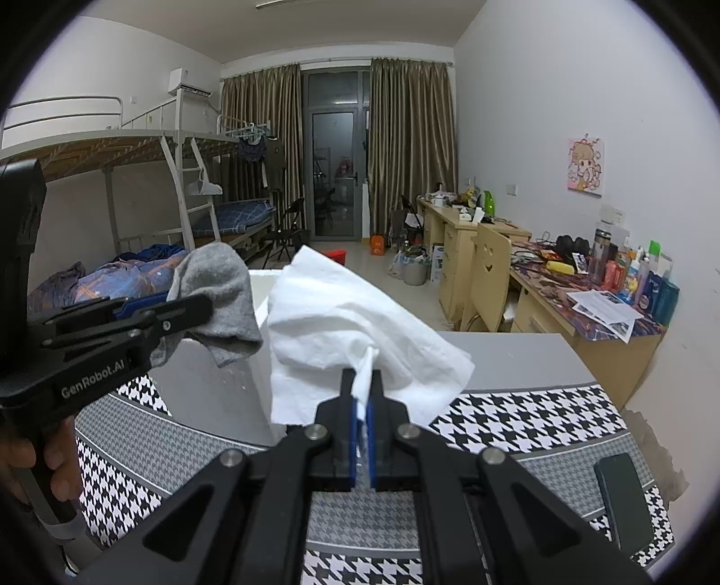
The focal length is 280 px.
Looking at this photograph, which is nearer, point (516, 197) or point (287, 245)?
point (516, 197)

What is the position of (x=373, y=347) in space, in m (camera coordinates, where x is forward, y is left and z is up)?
(0.119, -0.006, -0.018)

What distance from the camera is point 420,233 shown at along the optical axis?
9.970 feet

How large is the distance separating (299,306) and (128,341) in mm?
84

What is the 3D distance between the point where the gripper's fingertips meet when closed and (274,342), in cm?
4.8

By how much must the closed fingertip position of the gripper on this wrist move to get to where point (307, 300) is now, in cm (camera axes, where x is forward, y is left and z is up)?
(0.4, 2.7, 4.0)

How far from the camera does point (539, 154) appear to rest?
135.1 centimetres

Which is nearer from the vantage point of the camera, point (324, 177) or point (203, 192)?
point (203, 192)

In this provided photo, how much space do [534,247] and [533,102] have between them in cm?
115.5

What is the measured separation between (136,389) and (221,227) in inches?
116.02

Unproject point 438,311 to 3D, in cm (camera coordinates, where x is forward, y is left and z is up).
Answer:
(217.0, -62.3, -3.7)

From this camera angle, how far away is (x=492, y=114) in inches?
76.00

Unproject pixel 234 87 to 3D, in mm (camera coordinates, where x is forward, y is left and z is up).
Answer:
(2802, 1873, 3246)

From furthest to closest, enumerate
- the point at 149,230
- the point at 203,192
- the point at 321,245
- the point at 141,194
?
1. the point at 321,245
2. the point at 149,230
3. the point at 141,194
4. the point at 203,192

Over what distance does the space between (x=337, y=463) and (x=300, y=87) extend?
13.925 feet

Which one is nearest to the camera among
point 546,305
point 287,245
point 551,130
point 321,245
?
point 546,305

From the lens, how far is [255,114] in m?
3.033

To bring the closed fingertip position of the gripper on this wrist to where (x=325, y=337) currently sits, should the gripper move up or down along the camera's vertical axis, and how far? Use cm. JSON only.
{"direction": "up", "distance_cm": 2.2}

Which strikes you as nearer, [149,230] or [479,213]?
[479,213]

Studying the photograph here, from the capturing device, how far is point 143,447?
256 millimetres

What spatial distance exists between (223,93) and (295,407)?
4.700 m

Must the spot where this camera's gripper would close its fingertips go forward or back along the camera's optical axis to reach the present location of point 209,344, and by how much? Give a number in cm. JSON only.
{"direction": "forward", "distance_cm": 3.0}

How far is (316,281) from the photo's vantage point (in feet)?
0.461

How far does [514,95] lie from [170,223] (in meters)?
3.696

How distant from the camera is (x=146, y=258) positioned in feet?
5.109

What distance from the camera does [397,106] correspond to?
2.936m

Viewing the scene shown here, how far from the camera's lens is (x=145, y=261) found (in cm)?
153.8
